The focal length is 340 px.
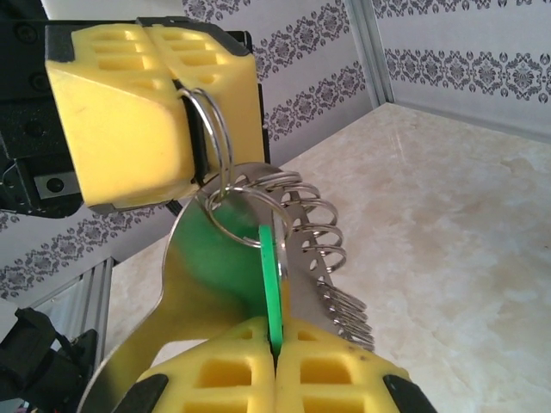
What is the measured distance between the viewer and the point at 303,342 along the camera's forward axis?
7.6 centimetres

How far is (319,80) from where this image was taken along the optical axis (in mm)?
750

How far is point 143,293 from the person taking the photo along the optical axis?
590mm

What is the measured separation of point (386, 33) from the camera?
2.283 feet

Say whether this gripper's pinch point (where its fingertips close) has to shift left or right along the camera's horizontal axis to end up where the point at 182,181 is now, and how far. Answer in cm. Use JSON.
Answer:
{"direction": "left", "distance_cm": 2.0}

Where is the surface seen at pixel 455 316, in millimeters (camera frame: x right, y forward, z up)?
(181, 339, -107)

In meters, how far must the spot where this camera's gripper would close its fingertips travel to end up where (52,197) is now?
0.107

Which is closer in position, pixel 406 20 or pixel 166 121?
pixel 166 121

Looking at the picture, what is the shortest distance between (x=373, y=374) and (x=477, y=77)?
63.5cm

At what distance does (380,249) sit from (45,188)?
0.392 meters

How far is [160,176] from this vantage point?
0.072m

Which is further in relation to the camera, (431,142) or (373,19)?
(373,19)

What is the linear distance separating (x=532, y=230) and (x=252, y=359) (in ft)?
1.385

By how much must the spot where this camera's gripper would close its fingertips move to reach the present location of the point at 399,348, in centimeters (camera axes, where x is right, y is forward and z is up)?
(12.3, 24.5, -10.3)

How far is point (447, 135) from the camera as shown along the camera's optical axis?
0.576 metres

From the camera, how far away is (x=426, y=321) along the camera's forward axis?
347 mm

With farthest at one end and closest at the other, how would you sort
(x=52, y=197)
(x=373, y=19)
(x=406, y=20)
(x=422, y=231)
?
1. (x=373, y=19)
2. (x=406, y=20)
3. (x=422, y=231)
4. (x=52, y=197)

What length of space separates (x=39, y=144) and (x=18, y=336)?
0.402m

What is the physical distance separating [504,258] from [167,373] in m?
0.402

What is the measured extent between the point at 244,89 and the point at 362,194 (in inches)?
19.33

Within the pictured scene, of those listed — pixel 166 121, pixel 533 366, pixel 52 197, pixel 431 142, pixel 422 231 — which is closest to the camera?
pixel 166 121

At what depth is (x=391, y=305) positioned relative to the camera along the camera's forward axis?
0.378m

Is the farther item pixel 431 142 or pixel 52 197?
pixel 431 142

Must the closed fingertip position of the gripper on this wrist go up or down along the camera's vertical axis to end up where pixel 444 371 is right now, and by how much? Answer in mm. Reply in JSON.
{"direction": "down", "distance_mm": 111}

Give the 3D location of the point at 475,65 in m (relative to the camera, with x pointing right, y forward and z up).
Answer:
(0.326, 0.546, 0.235)

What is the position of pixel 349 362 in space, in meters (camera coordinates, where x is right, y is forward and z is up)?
(0.015, 0.069, -0.031)

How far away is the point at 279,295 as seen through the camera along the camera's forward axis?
0.245ft
